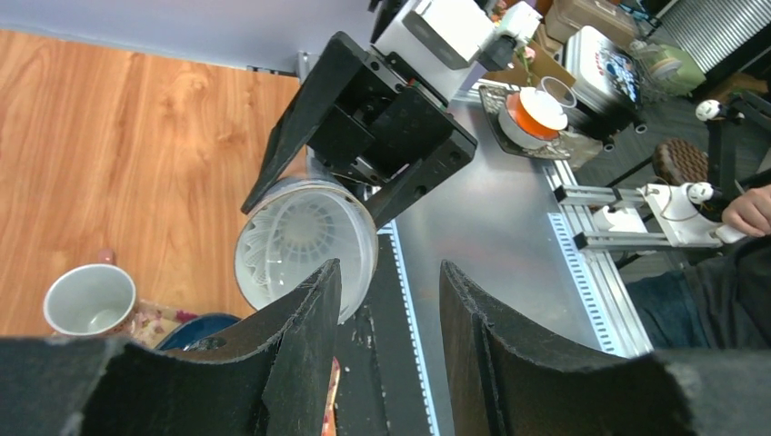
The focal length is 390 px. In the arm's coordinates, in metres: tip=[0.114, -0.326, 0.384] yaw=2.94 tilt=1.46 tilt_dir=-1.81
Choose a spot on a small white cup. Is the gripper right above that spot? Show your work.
Small white cup: pixel (89, 302)
Spot straight below the gripper: (362, 301)
Offset right in the picture: about -0.213 m
Offset up in the picture: about 0.077 m
Picture right, in the arm's axes = (cos(yaw), sin(yaw)) = (cos(2.94), sin(2.94)) = (-0.980, 0.200)
Picture up, in the arm's axes = (-sin(yaw), cos(yaw)) = (-0.200, -0.980)
Move = offset right * picture right + offset up * picture up = -0.213 * (-0.980, 0.200) + 0.077 * (-0.200, -0.980) = (0.193, -0.118) m
Target = tip + move = (0.114, -0.326) + (0.193, -0.118) = (0.307, -0.444) m
Length of the move = sqrt(0.193^2 + (-0.118)^2) = 0.226 m
Lined up (within 0.02 m)? 0.226 >= 0.02, so no
